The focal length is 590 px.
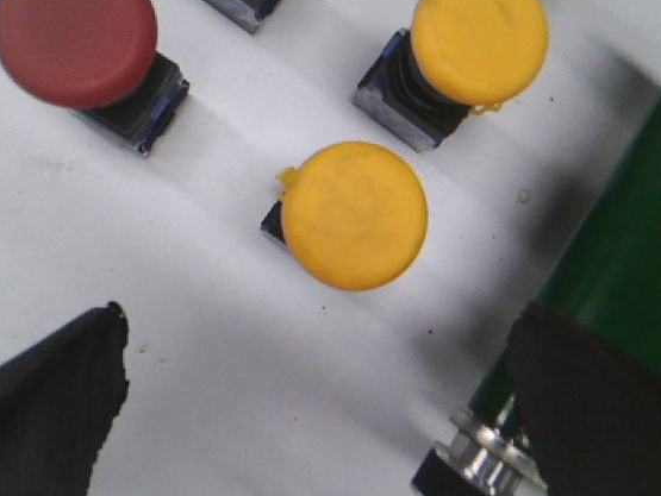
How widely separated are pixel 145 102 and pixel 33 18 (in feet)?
0.15

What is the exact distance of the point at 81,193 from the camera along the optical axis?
210 mm

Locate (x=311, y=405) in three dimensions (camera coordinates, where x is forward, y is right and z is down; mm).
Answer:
(224, -7, 59)

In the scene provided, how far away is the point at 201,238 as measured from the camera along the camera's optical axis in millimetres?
217

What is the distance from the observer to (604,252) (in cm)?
17.0

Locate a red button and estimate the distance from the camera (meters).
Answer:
[74, 27], 0.138 meters

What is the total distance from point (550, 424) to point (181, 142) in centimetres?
16.2

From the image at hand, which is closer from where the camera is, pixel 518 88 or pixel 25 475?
pixel 25 475

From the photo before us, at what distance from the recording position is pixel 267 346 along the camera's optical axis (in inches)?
8.70

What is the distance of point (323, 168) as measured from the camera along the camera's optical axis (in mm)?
149

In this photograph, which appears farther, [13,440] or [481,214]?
[481,214]

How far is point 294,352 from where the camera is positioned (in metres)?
0.22

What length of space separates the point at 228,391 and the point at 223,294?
0.04m

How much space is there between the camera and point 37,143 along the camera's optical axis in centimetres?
20.8

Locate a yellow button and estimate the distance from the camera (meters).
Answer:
(355, 214), 0.150 meters

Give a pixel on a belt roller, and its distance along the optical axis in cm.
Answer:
[484,454], 16.1 cm

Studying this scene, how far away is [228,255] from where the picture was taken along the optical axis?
0.22 m

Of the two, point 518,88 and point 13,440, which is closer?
point 13,440

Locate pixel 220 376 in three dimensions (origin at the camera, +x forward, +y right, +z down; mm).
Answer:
(218, -40, 47)

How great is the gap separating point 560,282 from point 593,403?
87 mm
